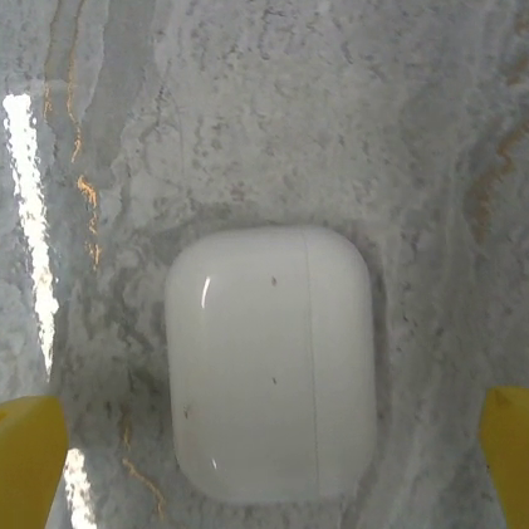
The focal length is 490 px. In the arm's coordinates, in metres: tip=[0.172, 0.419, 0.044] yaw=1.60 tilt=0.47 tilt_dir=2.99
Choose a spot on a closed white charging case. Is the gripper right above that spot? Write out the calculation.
Closed white charging case: pixel (272, 359)
Going straight down, the gripper lands at: (271, 406)
Gap right in the picture ≈ 0.000 m
Gap up in the picture ≈ 0.009 m
Picture right, in the arm's axes = (cos(yaw), sin(yaw)) = (cos(1.60), sin(1.60)) = (-0.029, 1.000)
Picture up, in the arm's axes = (-sin(yaw), cos(yaw)) = (-1.000, -0.029)
Move = gap right · picture right + gap up · picture up = 0.000 · (-0.029, 1.000) + 0.009 · (-1.000, -0.029) = (-0.009, 0.000) m
New position = tip + move = (0.172, 0.419) + (-0.009, 0.000) = (0.163, 0.419) m
Distance to move = √((-0.009)² + 0.000²) = 0.009 m
Lined up (within 0.02 m)? 0.009 < 0.02, so yes
